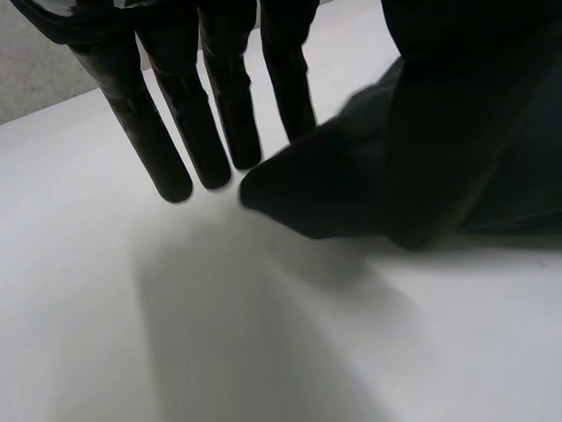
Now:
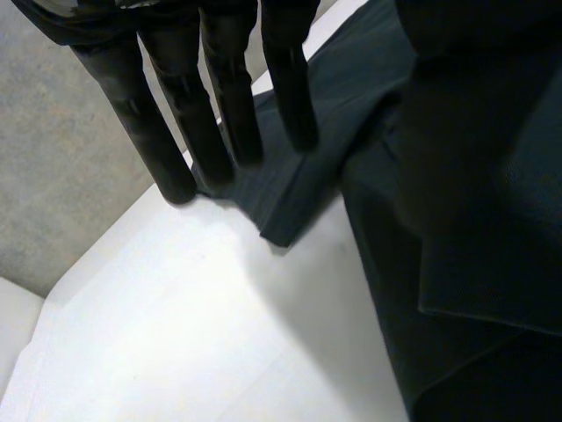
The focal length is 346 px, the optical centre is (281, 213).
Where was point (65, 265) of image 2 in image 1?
out of view
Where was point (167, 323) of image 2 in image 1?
out of view
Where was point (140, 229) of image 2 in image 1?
[9, 152]
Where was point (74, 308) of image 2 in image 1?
out of view
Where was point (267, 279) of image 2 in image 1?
[161, 256]
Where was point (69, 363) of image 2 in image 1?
out of view
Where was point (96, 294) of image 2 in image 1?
out of view
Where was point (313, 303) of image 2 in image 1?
[217, 305]
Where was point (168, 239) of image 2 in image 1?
[42, 172]
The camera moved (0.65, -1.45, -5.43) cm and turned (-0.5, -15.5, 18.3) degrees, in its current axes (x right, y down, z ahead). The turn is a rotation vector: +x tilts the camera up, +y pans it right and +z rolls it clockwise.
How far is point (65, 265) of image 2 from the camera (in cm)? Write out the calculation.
Same point in image 1: out of view, so can't triangulate
Depth ≈ 65.0 cm
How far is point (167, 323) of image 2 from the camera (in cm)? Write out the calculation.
Same point in image 1: out of view, so can't triangulate
Depth ≈ 29.2 cm
